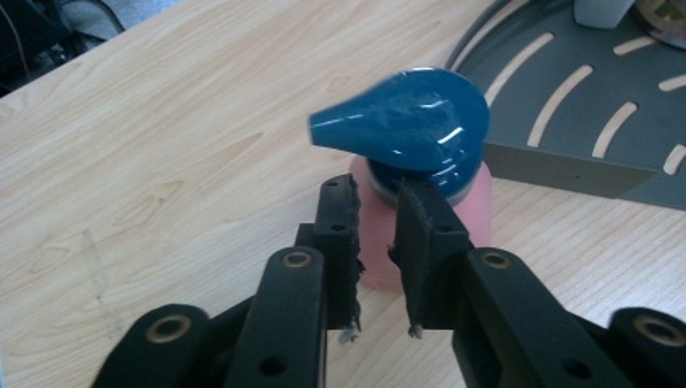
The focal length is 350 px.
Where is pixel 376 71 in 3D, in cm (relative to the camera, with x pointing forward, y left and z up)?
(28.6, -2.7, 10.0)

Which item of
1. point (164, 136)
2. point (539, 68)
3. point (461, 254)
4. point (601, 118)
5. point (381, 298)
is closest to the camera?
point (461, 254)

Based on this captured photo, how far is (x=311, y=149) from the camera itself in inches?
10.50

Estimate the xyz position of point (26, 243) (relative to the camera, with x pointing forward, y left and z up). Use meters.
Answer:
(0.274, 0.248, -0.038)

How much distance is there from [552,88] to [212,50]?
0.941 ft

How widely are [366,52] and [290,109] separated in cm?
8.1

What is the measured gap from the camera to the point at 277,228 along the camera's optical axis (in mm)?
247

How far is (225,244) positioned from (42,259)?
5.82 inches

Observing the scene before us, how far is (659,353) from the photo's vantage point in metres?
0.051

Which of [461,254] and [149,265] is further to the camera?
[149,265]

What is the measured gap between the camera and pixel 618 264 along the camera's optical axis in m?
0.206

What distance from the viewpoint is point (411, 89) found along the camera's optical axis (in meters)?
0.110

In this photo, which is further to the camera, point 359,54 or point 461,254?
point 359,54

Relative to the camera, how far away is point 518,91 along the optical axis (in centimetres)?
25.8

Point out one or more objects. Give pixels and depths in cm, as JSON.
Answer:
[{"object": "pink pump bottle", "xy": [421, 152], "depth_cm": 10.8}]

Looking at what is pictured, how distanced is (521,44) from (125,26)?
152.0cm

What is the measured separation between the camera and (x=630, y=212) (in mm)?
216

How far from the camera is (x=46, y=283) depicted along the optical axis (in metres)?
0.257
